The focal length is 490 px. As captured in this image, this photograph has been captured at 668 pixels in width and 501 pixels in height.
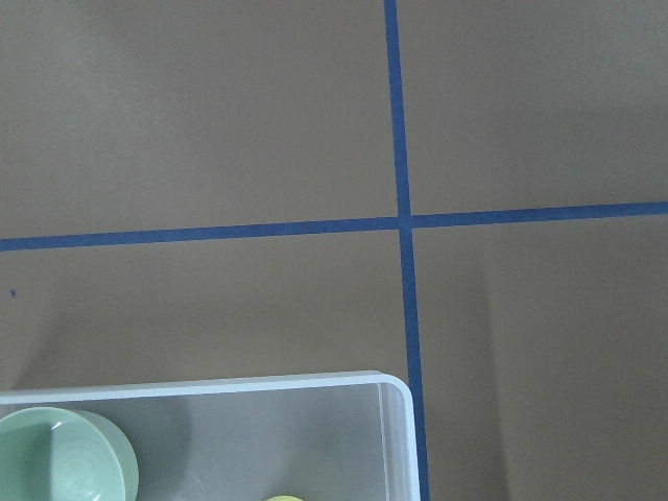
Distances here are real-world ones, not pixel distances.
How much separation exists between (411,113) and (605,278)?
192 mm

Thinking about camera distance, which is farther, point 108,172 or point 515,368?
point 108,172

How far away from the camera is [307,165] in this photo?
1.266 feet

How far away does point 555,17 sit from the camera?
38.6cm

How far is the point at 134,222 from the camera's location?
390 millimetres

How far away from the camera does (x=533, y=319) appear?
0.36 meters

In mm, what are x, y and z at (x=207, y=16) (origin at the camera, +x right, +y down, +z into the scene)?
(-107, -200, 408)

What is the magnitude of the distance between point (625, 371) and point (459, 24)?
29.4 centimetres

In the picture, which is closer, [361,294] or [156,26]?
[361,294]

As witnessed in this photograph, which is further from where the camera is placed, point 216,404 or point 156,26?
point 156,26

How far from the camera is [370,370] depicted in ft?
1.19

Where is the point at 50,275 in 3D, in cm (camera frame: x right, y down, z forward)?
(-22.8, 1.7, 39.0)

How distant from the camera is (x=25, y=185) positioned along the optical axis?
40.1cm

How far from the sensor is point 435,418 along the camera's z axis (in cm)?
35.6

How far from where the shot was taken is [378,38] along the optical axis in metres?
0.40

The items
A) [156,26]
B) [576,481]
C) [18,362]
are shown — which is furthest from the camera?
[156,26]

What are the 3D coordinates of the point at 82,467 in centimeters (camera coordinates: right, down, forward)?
(-19.2, 16.3, 36.8)

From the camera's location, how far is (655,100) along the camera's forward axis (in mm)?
372

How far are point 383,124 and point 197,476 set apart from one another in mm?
304

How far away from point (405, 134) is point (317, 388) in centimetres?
20.8

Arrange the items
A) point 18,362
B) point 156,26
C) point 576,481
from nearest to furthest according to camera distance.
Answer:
point 576,481 < point 18,362 < point 156,26

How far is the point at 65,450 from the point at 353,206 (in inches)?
11.43

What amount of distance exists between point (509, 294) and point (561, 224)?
6.6 cm
